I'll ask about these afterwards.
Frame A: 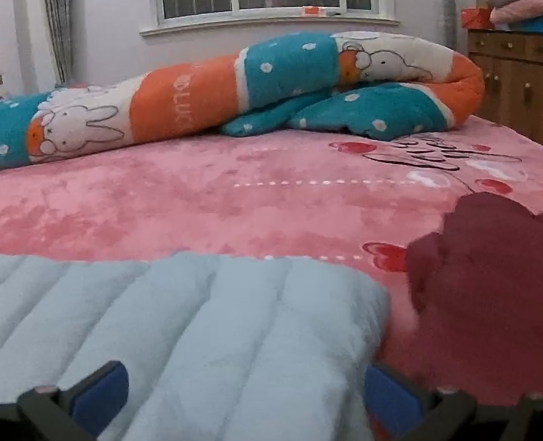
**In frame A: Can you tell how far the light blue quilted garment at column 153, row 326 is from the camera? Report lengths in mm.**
201

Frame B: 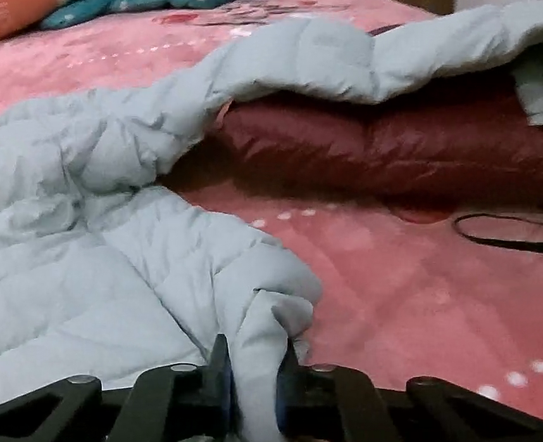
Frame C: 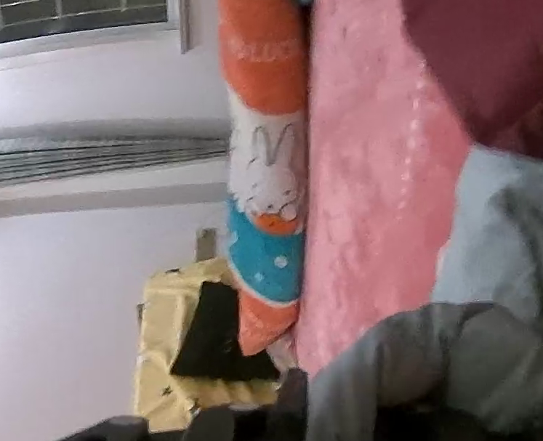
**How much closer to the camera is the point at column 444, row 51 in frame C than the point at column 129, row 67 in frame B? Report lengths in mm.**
364

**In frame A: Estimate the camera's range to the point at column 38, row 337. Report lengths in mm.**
194

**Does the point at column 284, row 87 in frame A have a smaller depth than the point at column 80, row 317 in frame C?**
Yes.

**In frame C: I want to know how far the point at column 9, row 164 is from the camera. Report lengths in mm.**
2388

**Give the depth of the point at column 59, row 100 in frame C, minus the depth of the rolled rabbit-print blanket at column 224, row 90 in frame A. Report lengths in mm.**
1589

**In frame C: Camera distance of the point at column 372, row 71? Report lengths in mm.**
494

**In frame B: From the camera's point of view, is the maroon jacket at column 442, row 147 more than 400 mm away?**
No.

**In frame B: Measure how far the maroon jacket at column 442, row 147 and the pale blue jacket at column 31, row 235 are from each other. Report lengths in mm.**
226

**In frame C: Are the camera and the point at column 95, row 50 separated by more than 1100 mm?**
Yes.

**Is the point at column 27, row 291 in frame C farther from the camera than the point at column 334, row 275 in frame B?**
Yes.

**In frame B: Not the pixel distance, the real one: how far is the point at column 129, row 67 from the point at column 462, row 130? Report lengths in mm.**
411

